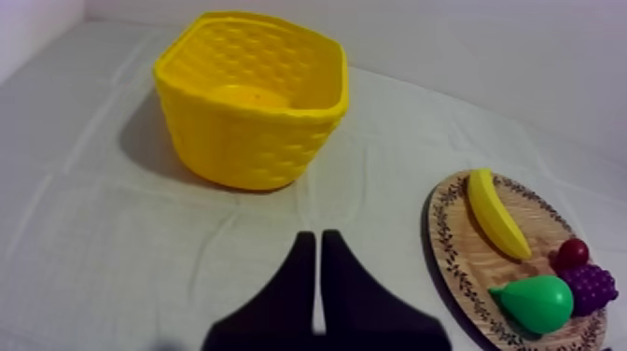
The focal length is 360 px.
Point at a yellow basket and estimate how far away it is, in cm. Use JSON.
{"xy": [251, 75], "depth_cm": 50.8}
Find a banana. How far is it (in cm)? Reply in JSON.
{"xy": [497, 223], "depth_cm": 40.9}
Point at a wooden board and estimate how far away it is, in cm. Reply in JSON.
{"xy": [475, 268], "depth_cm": 38.2}
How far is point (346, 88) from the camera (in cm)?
36.2
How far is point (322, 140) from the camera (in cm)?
35.7
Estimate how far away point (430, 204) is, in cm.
42.8
